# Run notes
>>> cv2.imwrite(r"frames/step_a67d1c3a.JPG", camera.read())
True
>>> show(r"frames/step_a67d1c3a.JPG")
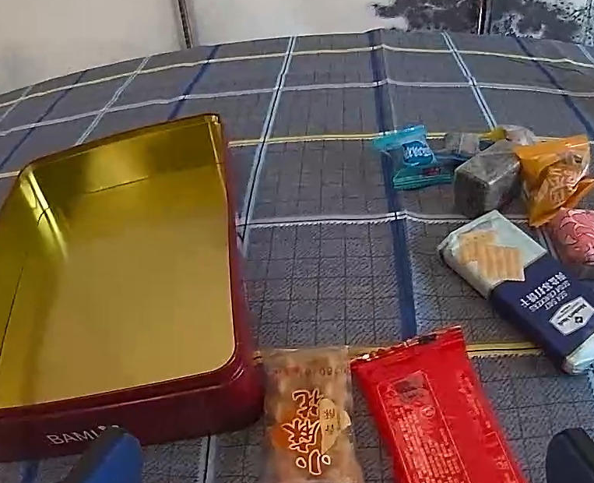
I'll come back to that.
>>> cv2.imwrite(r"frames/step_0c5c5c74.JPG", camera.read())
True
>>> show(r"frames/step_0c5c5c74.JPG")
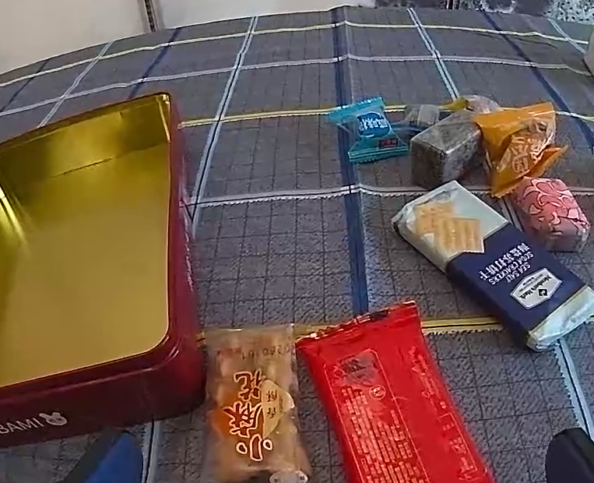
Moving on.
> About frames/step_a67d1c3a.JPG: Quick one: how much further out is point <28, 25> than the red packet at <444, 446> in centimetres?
54.8
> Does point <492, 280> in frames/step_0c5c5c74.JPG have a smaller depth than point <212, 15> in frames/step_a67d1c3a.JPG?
yes
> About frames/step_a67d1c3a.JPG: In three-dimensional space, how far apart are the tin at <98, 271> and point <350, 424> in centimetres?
21.3
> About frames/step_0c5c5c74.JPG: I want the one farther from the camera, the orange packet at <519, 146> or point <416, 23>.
point <416, 23>
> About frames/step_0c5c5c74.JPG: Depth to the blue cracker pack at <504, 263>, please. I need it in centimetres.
24.2
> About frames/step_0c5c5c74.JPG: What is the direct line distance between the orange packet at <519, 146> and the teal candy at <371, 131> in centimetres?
10.4
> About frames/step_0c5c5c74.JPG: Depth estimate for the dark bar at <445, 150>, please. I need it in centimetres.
28.6
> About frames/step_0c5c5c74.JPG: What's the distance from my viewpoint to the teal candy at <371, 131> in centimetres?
33.1
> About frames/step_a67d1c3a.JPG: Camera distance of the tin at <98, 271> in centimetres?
32.2
